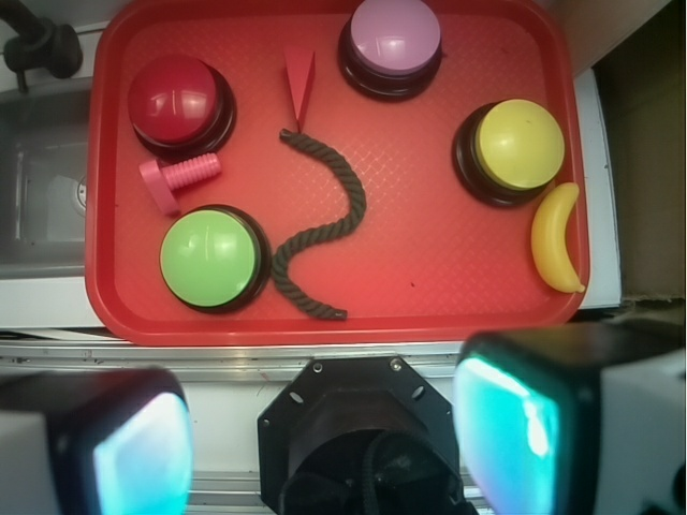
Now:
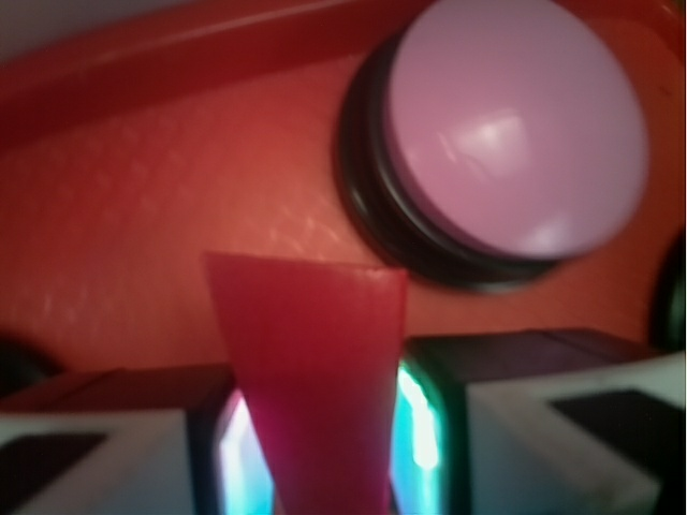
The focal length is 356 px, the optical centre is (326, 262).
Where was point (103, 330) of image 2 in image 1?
[246, 79]
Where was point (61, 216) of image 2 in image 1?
[243, 41]
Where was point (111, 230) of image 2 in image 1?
[258, 49]
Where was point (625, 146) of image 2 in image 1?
[427, 44]
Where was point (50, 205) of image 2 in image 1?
[241, 37]
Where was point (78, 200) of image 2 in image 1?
[250, 38]
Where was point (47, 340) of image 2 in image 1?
[226, 77]
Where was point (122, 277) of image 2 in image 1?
[258, 64]
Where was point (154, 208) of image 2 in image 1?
[274, 46]
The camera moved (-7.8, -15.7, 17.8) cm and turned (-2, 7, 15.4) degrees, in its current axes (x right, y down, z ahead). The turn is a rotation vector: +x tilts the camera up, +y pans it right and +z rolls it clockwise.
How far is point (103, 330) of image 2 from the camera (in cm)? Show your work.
Match in image 1: (246, 79)
Lens distortion: too large to triangulate
Depth by eye ≈ 9.9 cm
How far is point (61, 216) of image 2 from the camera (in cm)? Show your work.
Match in image 1: (243, 41)
Lens distortion: too large to triangulate
Depth by eye ≈ 9.9 cm
